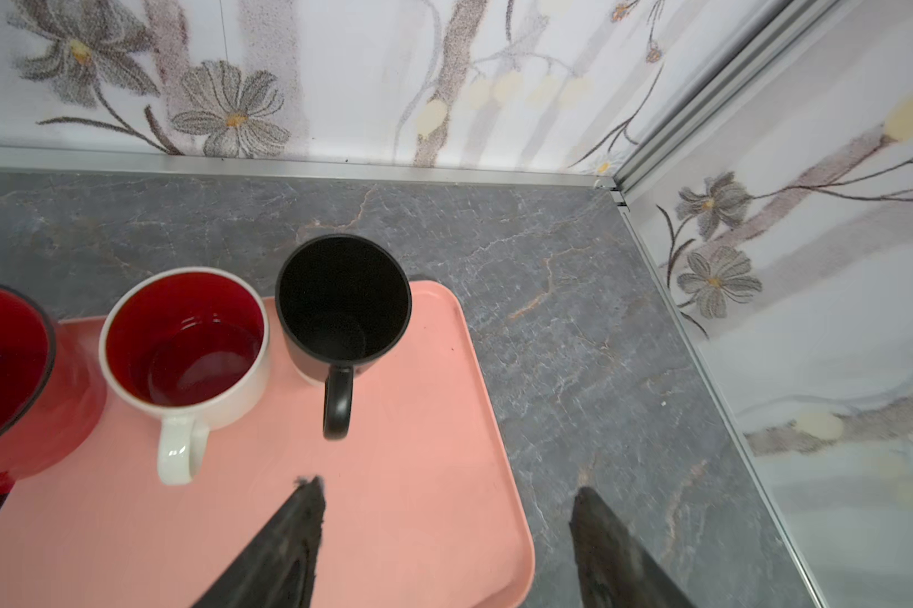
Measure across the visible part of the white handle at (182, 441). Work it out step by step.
Physical size ≈ 3.9 cm
Opposite edges: (177, 484), (186, 416)
Size in pixels = √((186 − 177)² + (484 − 416)²) = 69 px
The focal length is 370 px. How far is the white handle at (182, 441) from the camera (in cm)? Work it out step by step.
Distance = focal length × physical size ÷ size in pixels = 370 × 3.9 ÷ 69 = 20.9 cm
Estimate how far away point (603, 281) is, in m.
0.508
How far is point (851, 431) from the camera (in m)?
0.447
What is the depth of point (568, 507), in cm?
35.3
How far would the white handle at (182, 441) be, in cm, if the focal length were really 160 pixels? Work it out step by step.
Distance = focal length × physical size ÷ size in pixels = 160 × 3.9 ÷ 69 = 9.0 cm
